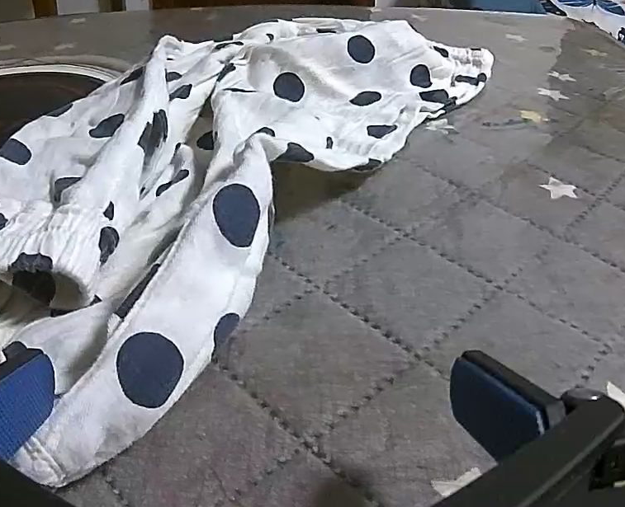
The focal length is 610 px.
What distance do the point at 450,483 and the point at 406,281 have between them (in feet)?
0.319

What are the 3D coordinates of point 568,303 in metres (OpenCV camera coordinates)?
(0.105, 0.022, 0.235)

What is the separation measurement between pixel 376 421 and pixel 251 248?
7.2 cm

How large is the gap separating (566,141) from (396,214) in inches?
6.06

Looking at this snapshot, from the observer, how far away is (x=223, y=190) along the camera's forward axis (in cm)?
20.2

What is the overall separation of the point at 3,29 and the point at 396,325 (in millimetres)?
627

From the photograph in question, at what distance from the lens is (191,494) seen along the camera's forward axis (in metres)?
0.163

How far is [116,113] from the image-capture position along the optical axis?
0.303 metres

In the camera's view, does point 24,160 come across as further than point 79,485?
Yes

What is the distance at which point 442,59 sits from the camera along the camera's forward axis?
0.436m

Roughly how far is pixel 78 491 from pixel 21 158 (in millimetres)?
173

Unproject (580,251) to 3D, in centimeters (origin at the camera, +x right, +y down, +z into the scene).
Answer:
(12.4, 0.1, 26.5)

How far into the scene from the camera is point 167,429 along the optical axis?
0.598ft

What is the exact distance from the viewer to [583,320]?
22.6cm

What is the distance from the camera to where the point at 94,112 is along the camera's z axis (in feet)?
1.018

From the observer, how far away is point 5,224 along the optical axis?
213mm

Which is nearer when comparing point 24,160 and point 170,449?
point 170,449

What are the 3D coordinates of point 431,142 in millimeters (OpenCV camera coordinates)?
(72, -66, 358)

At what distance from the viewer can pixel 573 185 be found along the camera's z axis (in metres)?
0.318

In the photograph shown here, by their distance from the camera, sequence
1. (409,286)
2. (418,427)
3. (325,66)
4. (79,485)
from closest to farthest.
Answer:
(79,485) < (418,427) < (409,286) < (325,66)

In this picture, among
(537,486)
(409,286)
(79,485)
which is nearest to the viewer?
(537,486)

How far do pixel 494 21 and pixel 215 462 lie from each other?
1.969ft

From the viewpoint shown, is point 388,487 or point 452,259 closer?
point 388,487
